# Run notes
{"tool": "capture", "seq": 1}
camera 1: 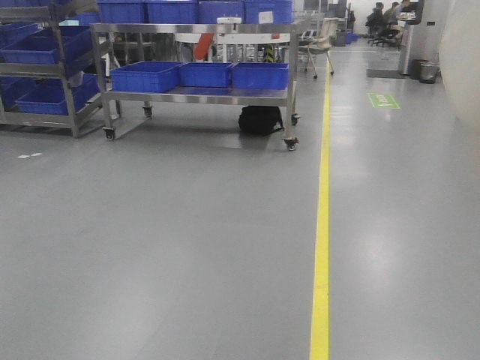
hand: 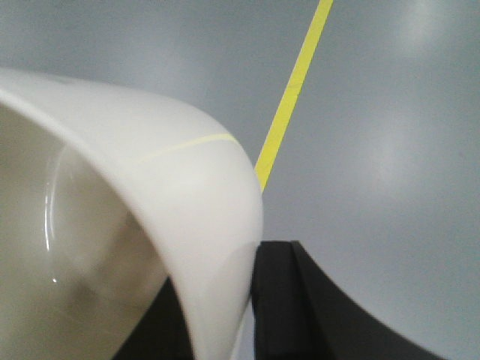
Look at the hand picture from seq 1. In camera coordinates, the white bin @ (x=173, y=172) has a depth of 8.8 cm.
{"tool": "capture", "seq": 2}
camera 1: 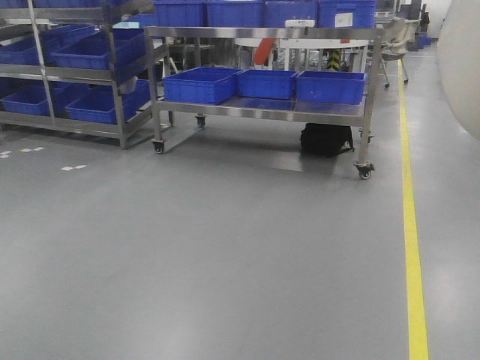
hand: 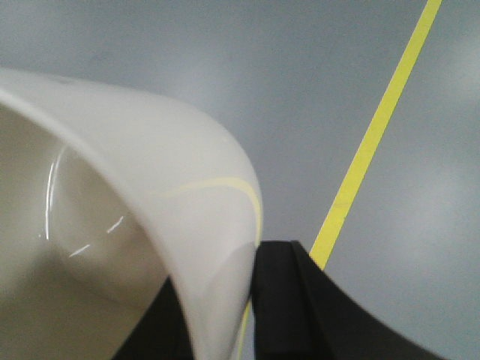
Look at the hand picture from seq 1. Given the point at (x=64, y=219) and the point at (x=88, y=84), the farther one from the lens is the point at (x=64, y=219).
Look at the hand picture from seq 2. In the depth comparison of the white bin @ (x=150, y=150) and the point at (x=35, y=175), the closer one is the white bin @ (x=150, y=150).
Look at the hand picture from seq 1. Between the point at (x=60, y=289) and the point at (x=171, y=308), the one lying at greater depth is the point at (x=60, y=289).
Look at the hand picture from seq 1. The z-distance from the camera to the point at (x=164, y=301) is 8.3 cm.
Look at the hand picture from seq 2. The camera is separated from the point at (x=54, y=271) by 16.7 cm.
